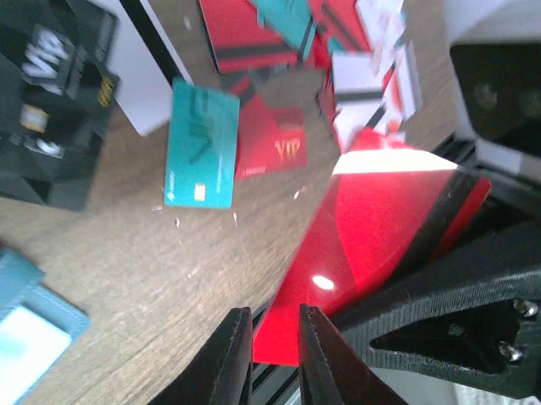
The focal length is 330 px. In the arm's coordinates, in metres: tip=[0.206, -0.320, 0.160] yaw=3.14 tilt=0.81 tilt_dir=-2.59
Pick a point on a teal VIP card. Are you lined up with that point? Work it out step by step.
Teal VIP card: pixel (201, 149)
Spot straight below the gripper: (117, 254)
Gap right in the image ≈ 0.059 m
Gap up in the image ≈ 0.069 m
Image right, in the arm's axes = (cos(yaw), sin(yaw)) = (cos(3.14), sin(3.14)) = (-1.000, 0.002)
Image up, in the arm's axes = (-sin(yaw), cos(yaw)) = (-0.002, -1.000)
Move = gap right × image right + gap up × image up = 0.059 × (-1.000, 0.002) + 0.069 × (-0.002, -1.000) = (-0.059, -0.069) m
New position = tip + move = (0.206, -0.320) + (-0.059, -0.069) = (0.147, -0.389) m
Distance to move = √((-0.059)² + (-0.069)²) = 0.091 m
Lined up (within 0.02 m)? 0.091 ≥ 0.02, so no
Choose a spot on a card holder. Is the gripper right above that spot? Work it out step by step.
Card holder: pixel (32, 310)
Spot straight below the gripper: (117, 254)
Gap right in the image ≈ -0.046 m
Gap up in the image ≈ -0.022 m
Image right, in the arm's axes = (cos(yaw), sin(yaw)) = (cos(3.14), sin(3.14)) = (-1.000, 0.002)
Image up, in the arm's axes = (-sin(yaw), cos(yaw)) = (-0.002, -1.000)
Move = gap right × image right + gap up × image up = -0.046 × (-1.000, 0.002) + (-0.022) × (-0.002, -1.000) = (0.046, 0.022) m
New position = tip + move = (0.206, -0.320) + (0.046, 0.022) = (0.252, -0.298) m
Distance to move = √(0.046² + 0.022²) = 0.051 m
Lined up (within 0.02 m)? 0.051 ≥ 0.02, so no
